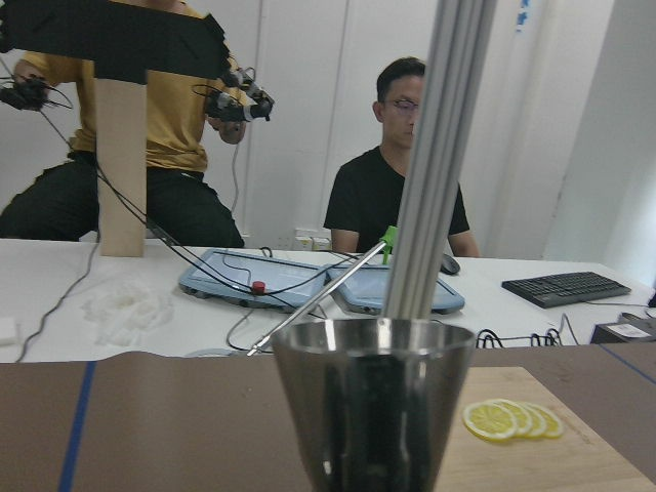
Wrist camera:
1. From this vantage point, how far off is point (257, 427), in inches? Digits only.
19.7
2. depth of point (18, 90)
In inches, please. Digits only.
45.6
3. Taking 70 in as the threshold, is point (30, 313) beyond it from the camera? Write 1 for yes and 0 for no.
0
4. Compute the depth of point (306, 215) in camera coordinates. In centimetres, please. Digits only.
264.1
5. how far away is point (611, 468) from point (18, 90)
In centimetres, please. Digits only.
138.9
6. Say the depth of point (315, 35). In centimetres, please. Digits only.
233.3
